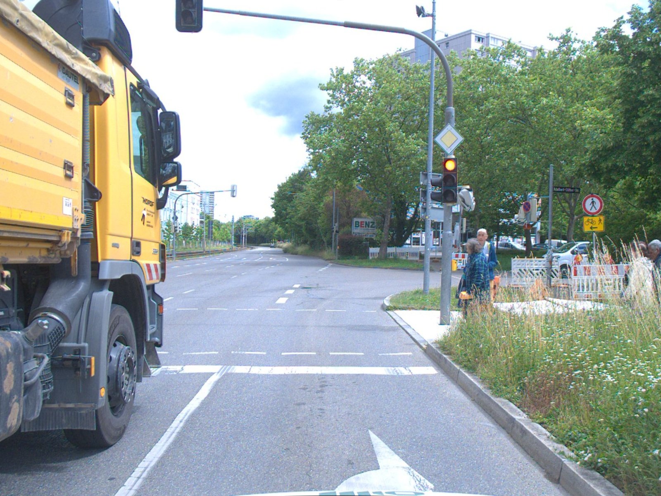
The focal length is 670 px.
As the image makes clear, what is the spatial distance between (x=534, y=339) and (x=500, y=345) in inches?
21.6

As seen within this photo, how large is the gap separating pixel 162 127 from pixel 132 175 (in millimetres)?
962

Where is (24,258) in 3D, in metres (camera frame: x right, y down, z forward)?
(-1.61, 0.06, 3.53)

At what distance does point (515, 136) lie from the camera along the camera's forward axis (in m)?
46.5

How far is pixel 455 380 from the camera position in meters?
7.71

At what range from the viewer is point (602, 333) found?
22.6 ft

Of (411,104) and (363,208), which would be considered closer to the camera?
(411,104)

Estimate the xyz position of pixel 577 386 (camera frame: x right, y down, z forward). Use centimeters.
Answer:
(197, 105, 529)

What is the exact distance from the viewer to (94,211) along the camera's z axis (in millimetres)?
4706

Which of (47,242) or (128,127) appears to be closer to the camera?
(47,242)

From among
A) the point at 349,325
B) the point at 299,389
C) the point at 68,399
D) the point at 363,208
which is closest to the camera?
the point at 68,399

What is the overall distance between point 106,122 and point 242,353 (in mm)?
5433

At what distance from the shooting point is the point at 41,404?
12.4 feet

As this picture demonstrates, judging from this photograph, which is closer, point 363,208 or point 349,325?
point 349,325

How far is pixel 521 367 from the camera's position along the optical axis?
645 cm

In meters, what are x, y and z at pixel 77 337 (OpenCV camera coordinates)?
(-1.72, 0.58, 4.54)

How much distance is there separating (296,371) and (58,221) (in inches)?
200

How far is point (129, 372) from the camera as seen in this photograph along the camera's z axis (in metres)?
5.15

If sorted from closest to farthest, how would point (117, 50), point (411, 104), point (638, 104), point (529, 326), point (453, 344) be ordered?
point (117, 50) → point (529, 326) → point (453, 344) → point (638, 104) → point (411, 104)

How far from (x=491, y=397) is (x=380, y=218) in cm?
5238

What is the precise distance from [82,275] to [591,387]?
385cm

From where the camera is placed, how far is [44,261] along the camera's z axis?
12.5 ft

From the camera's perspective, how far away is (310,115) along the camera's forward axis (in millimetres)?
49951
